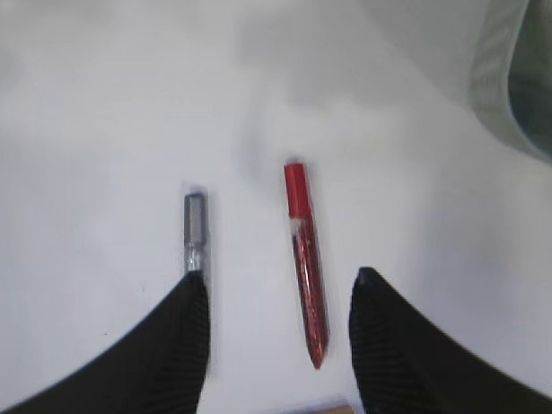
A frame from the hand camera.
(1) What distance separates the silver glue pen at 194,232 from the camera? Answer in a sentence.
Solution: I'd estimate 10.6 in.
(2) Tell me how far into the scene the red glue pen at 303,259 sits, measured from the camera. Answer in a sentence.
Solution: The camera is 10.3 in from the red glue pen at 303,259.
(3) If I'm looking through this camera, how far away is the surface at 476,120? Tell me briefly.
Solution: Estimated at 9.7 in.
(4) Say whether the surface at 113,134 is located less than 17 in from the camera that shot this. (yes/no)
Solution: yes
